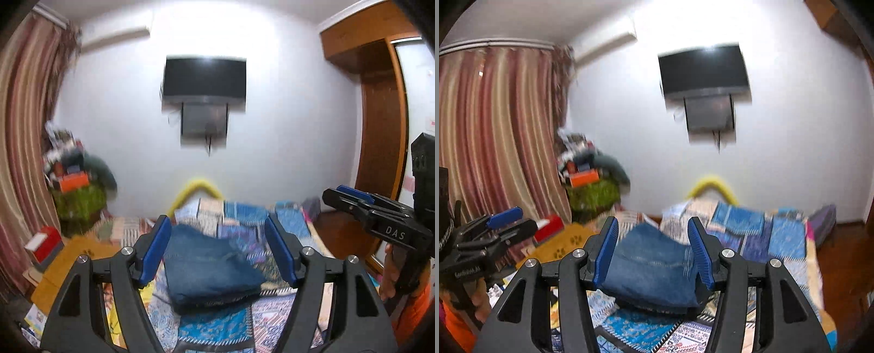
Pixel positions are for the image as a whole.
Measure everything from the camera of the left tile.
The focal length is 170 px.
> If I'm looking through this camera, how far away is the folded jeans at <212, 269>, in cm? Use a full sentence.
The folded jeans at <212, 269> has a depth from the camera of 37.6 centimeters.
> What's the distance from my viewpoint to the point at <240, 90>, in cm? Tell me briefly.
The point at <240, 90> is at a depth of 131.9 centimeters.
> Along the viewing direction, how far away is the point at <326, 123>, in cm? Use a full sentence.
From the viewpoint of this photo, the point at <326, 123> is 157.0 centimeters away.
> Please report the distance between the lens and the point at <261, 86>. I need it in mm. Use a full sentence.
The estimated depth of the point at <261, 86> from the camera is 1384 millimeters.
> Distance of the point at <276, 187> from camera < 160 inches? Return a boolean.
true
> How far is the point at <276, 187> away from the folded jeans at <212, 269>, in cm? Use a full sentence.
The real-world distance between the point at <276, 187> and the folded jeans at <212, 269> is approximately 145.9 centimeters.
